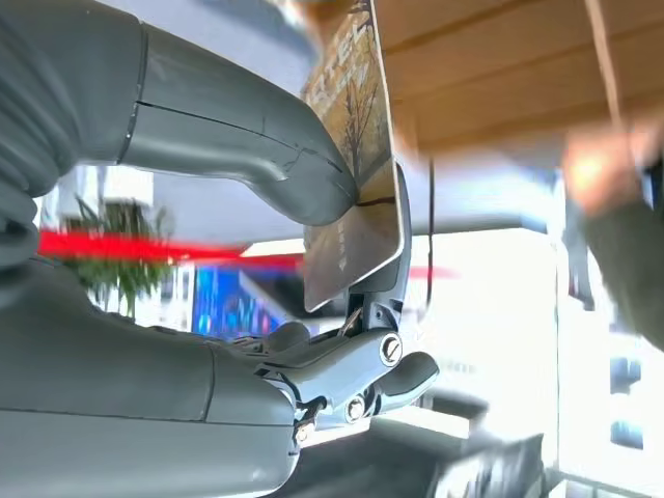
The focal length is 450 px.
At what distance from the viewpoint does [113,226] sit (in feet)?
8.602

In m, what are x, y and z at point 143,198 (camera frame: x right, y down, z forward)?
(-1.117, -0.299, 2.682)

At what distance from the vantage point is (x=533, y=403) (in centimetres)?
472.0

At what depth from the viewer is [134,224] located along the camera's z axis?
265.3 cm

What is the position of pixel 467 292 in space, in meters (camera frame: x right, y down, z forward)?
(1.625, 0.517, 5.307)

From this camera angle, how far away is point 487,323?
5.109m

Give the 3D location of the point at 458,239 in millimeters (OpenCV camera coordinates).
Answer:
(1563, -121, 5495)

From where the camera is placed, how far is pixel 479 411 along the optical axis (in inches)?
197.61

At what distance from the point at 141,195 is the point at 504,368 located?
163.14 inches

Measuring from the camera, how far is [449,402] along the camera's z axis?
5.252 metres

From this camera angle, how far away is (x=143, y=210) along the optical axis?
2679 millimetres

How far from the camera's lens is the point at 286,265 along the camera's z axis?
145.7 cm

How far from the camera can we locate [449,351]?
5346 millimetres
